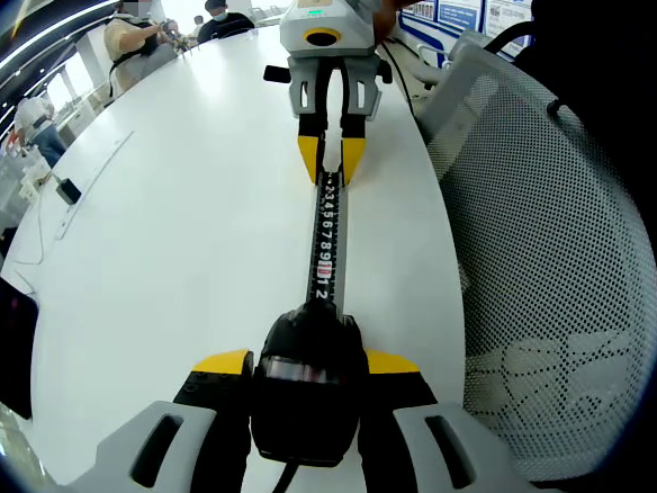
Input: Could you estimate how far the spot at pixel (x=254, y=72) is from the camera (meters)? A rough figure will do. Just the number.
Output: 0.47
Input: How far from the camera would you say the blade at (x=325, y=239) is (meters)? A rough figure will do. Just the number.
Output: 0.21
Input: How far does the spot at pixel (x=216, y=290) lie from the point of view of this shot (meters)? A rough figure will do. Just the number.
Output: 0.19
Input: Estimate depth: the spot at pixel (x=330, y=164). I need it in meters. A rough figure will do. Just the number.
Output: 0.26
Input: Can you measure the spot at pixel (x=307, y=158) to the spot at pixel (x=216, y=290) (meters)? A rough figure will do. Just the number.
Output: 0.15
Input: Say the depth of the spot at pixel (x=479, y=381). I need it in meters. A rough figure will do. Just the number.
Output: 0.15
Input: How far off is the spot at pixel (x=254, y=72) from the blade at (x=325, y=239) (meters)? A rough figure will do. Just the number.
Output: 0.54
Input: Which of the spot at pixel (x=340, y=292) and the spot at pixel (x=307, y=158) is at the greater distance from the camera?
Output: spot at pixel (x=307, y=158)
